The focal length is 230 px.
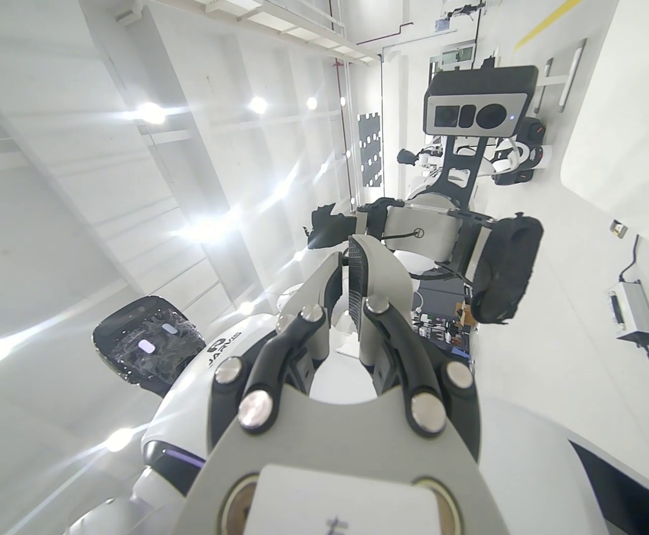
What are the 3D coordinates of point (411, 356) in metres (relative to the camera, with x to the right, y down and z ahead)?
(0.023, 0.035, 0.075)

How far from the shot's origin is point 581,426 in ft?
4.175

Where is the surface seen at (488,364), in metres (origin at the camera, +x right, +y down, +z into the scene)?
(1.987, 1.568, 3.100)

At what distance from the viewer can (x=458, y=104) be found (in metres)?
0.177

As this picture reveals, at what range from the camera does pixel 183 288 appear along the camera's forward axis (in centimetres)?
339.7

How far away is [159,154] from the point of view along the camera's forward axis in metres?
3.111

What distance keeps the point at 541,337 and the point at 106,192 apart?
4387 mm

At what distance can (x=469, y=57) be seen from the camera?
5.469 metres

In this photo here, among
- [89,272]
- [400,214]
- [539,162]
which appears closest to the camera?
[400,214]

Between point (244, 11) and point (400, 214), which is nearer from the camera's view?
point (400, 214)

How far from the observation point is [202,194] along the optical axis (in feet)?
12.105

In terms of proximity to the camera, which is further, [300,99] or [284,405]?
[300,99]

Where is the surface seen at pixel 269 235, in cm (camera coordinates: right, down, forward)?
(-166.7, -33.1, 509.3)

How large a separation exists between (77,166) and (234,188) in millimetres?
1888

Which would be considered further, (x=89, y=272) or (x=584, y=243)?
(x=89, y=272)

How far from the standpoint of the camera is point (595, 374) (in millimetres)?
1266

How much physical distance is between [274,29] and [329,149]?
2860 mm

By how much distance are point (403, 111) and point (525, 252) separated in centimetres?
739.4

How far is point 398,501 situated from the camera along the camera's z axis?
0.047m

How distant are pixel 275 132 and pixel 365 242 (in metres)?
5.509

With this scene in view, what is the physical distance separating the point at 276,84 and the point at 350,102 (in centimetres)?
268.6

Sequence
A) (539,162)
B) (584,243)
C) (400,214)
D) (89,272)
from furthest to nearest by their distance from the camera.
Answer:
(89,272), (539,162), (584,243), (400,214)

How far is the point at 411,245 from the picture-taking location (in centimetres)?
20.4
